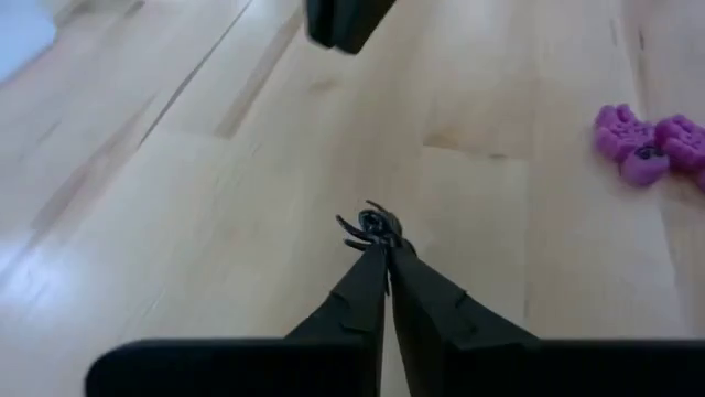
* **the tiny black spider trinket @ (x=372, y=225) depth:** 13.2 centimeters
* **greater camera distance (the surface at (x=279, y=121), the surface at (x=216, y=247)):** the surface at (x=279, y=121)
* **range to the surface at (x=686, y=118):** 13.7 centimeters
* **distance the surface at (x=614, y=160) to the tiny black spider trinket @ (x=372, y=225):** 10.0 centimeters
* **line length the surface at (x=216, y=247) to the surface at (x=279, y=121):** 6.7 centimeters
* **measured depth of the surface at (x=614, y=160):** 14.1 centimeters
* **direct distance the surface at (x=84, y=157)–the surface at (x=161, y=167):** 4.2 centimeters
